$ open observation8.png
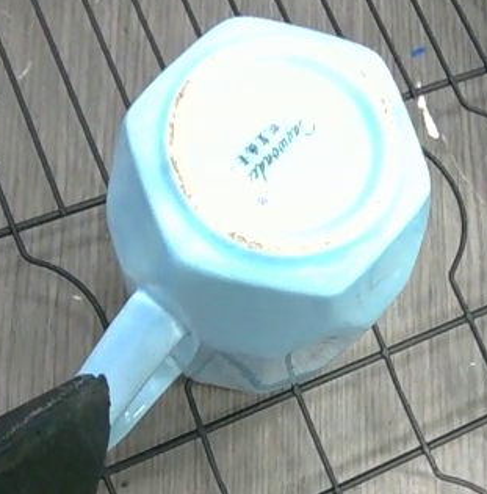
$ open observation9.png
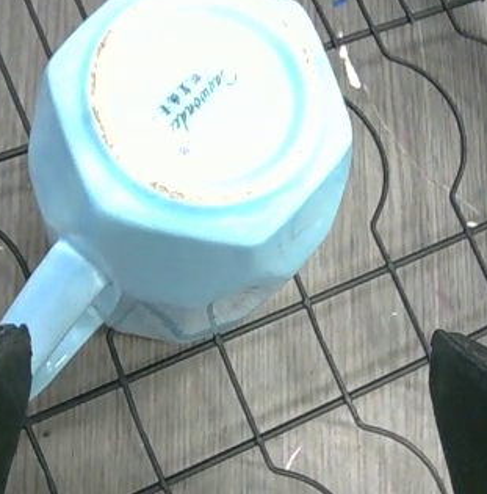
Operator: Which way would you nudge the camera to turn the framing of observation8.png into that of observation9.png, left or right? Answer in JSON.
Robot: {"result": "right"}
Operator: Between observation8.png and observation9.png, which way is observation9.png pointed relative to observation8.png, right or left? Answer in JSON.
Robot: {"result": "right"}
